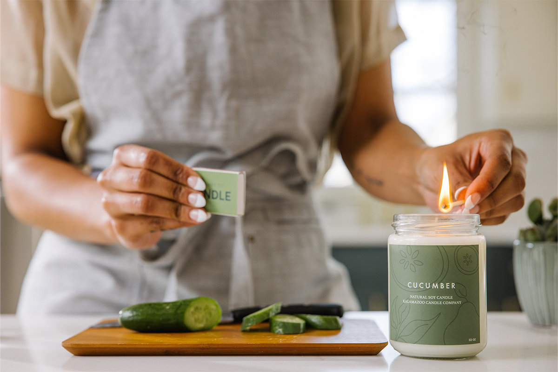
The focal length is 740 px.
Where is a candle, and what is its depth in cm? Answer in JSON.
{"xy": [438, 284], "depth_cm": 63.6}
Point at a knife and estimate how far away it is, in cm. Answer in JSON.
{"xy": [250, 310], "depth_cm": 79.2}
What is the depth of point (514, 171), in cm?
70.4
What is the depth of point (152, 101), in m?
0.926
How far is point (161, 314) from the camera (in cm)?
73.5
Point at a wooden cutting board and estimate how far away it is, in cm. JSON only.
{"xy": [231, 341], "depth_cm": 68.8}
